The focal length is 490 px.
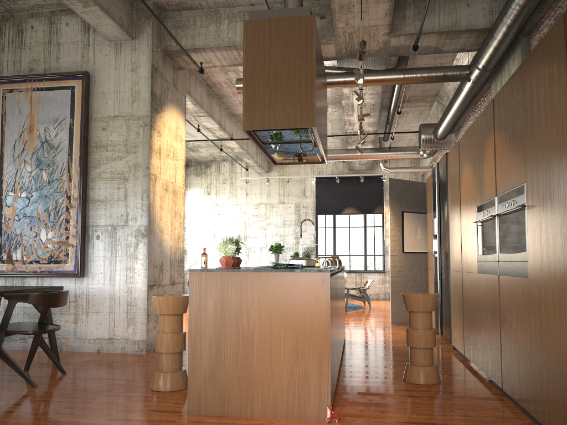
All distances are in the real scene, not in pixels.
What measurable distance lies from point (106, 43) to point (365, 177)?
464 inches

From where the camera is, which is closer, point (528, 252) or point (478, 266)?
point (528, 252)

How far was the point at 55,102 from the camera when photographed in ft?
24.7

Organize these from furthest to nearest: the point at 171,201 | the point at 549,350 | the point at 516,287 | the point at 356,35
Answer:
the point at 171,201 → the point at 356,35 → the point at 516,287 → the point at 549,350

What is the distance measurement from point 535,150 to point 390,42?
4265mm

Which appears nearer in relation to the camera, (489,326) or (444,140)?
(489,326)

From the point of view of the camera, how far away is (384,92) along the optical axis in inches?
449

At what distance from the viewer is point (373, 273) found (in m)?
17.6

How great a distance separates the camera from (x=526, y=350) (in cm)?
410

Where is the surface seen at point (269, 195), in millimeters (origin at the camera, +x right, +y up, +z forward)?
(-509, 1248, 18404)

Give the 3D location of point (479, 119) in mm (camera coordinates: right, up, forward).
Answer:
(2241, 1243, 5619)

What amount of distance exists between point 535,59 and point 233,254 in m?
3.15

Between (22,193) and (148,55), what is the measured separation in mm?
2838

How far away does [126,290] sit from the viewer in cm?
720

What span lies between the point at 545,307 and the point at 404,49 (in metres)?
5.29

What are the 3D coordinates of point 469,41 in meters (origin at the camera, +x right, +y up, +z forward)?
(2.82, 2.84, 7.46)

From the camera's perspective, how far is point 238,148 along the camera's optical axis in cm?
1437

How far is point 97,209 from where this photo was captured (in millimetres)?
7357

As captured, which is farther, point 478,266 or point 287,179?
point 287,179

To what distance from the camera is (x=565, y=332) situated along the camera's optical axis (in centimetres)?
334

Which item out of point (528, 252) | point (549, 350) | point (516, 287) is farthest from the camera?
point (516, 287)

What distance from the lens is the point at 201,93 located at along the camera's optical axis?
35.1 feet

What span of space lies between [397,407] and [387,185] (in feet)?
45.7
